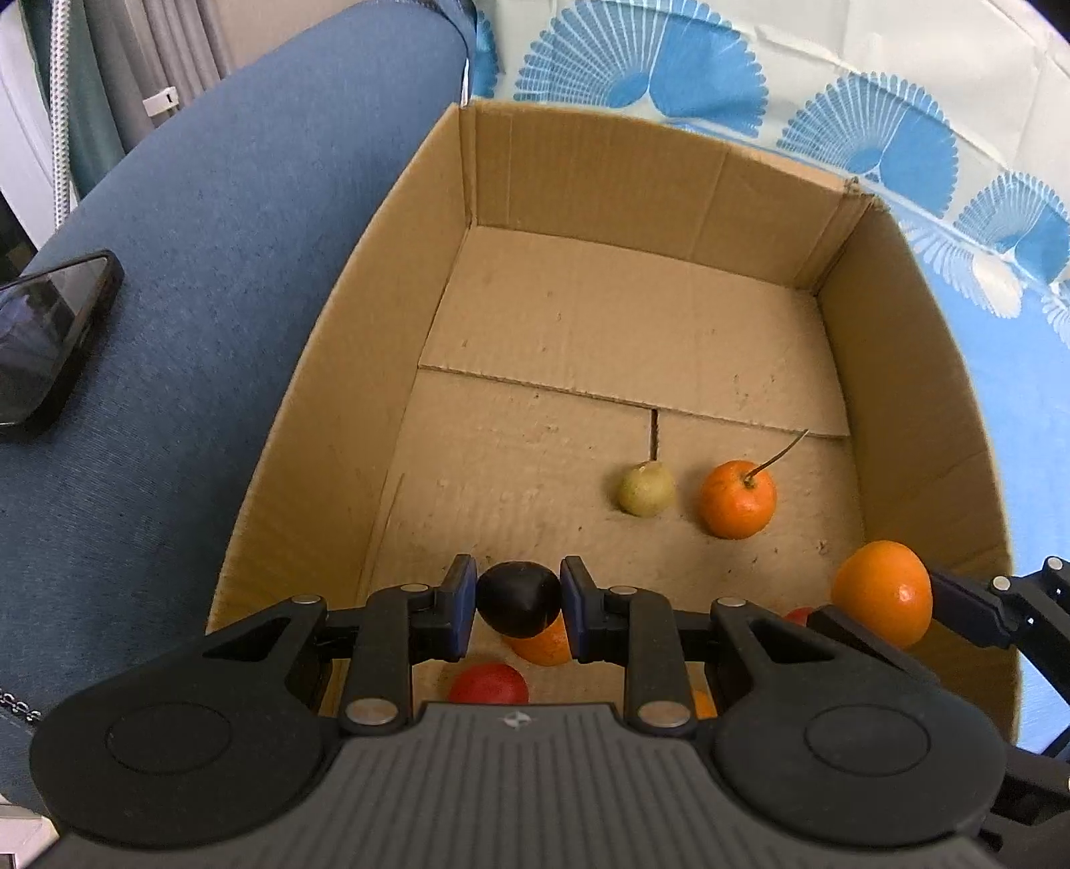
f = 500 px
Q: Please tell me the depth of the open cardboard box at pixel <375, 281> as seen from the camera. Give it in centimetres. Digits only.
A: 19.5
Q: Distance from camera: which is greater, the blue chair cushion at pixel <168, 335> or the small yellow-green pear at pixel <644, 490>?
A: small yellow-green pear
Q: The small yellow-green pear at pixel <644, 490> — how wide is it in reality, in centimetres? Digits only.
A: 3.0
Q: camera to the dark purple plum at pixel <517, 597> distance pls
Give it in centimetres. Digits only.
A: 13.1
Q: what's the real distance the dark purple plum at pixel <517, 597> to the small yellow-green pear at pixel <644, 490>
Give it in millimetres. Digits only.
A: 117
